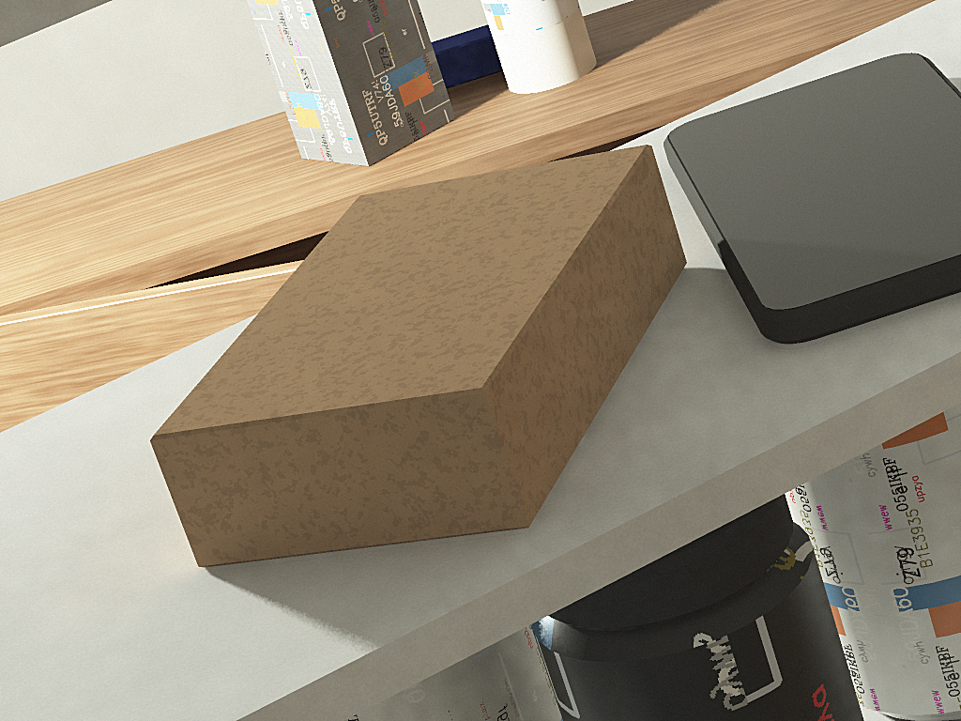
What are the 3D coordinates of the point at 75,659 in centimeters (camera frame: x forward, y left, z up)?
(59.8, 8.3, -6.1)

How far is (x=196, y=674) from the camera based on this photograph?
57.5 cm

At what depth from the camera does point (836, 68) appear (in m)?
0.795

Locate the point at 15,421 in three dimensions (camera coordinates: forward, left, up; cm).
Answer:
(181.9, 29.0, -3.8)

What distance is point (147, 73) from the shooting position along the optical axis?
3070mm

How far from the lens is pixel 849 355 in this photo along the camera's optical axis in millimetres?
619

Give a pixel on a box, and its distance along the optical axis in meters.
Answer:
[425,362], 0.599 meters

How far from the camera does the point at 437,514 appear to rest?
59.4cm

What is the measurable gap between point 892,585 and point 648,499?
17.1 centimetres

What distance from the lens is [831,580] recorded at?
2.458 feet

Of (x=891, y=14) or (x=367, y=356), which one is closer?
(x=367, y=356)

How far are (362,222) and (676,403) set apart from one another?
0.108 meters

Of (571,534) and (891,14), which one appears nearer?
(571,534)

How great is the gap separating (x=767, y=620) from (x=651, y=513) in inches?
2.50

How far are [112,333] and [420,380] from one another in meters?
1.198

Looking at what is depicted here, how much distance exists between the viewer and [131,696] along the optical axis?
0.575m

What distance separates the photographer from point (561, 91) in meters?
1.873

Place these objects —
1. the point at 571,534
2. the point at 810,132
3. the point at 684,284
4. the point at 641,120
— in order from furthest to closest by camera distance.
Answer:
the point at 641,120 → the point at 810,132 → the point at 684,284 → the point at 571,534
